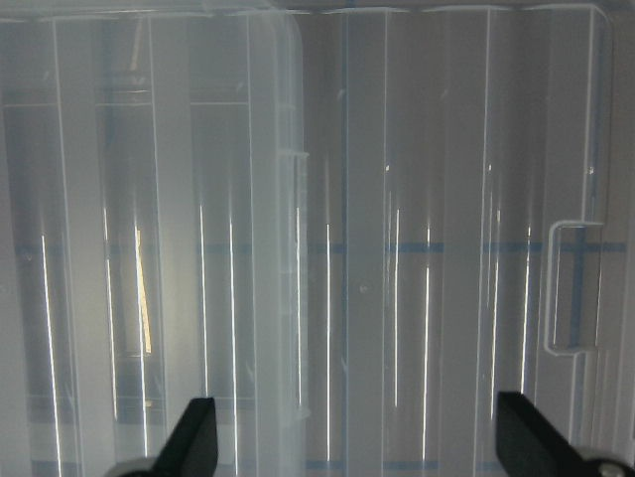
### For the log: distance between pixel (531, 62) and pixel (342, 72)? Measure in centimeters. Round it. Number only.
18

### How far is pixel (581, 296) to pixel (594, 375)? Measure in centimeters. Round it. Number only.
9

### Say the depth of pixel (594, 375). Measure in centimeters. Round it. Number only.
48

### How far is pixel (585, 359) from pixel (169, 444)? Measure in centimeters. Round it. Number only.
49

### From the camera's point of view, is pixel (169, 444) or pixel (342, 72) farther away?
pixel (342, 72)

